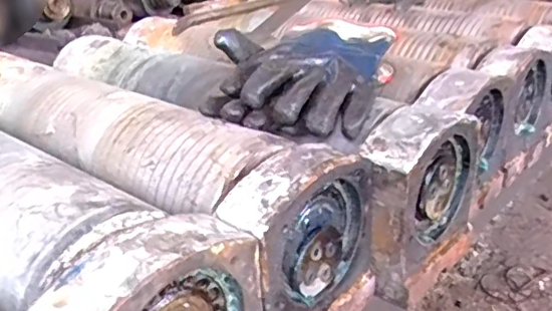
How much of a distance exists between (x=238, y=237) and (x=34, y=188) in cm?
18.2

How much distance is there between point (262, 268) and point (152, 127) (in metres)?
0.223

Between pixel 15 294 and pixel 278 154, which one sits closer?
pixel 15 294

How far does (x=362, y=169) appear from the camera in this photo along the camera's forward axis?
55.9cm

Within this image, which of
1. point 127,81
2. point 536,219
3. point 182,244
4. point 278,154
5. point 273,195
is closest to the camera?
point 182,244

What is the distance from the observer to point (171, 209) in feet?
1.809

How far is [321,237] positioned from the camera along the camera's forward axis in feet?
1.809

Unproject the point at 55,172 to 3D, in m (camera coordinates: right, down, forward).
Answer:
(-0.195, 0.015, 0.515)

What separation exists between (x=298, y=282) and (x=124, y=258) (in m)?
0.190

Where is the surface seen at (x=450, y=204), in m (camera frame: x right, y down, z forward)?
(0.202, 0.057, 0.676)

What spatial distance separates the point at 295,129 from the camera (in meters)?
0.611

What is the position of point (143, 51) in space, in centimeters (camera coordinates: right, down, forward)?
(-20.5, -16.0, 89.7)

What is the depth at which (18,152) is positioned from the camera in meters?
0.558

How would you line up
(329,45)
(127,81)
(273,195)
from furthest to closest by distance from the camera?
(127,81)
(329,45)
(273,195)

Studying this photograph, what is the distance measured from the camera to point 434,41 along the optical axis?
92.1cm

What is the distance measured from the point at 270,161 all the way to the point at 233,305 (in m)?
0.138

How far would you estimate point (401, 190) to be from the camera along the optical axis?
22.25 inches

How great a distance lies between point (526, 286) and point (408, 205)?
3.199ft

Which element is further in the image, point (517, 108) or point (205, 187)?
point (517, 108)

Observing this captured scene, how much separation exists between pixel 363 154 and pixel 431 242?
144mm

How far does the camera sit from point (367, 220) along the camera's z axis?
0.601m

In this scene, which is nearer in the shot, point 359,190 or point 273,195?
point 273,195

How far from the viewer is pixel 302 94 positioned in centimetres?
59.0
